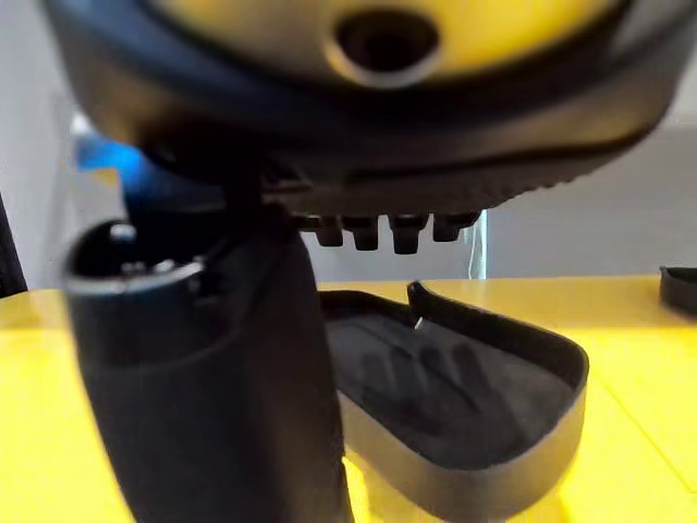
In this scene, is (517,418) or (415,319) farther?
(415,319)

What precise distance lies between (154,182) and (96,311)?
0.075 ft

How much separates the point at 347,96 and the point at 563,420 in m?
0.17

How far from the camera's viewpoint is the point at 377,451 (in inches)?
6.17

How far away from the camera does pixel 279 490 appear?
0.06 meters

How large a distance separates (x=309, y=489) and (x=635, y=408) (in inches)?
9.53

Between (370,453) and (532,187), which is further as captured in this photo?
(370,453)

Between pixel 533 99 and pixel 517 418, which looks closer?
pixel 533 99

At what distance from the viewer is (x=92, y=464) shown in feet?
0.58

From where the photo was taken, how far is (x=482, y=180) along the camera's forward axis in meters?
0.06

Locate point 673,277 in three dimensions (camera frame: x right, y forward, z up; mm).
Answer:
(384, 395, -13)

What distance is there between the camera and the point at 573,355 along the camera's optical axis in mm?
226

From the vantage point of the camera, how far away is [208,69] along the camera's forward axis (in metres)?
0.04

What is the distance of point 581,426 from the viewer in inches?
6.64

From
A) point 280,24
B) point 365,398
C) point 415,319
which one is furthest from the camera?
point 415,319

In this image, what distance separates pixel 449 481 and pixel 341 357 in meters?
0.15

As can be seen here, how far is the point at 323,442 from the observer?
7.1cm

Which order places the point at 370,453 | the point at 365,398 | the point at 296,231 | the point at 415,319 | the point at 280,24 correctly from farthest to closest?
the point at 415,319 → the point at 365,398 → the point at 370,453 → the point at 296,231 → the point at 280,24

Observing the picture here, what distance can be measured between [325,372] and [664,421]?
24.2cm

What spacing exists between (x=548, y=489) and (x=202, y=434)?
6.22 inches

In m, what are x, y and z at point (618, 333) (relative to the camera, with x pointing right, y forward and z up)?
(0.249, 0.312, -0.064)

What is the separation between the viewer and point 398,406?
0.728 ft

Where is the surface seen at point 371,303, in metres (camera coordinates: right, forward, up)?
(0.018, 0.365, -0.041)
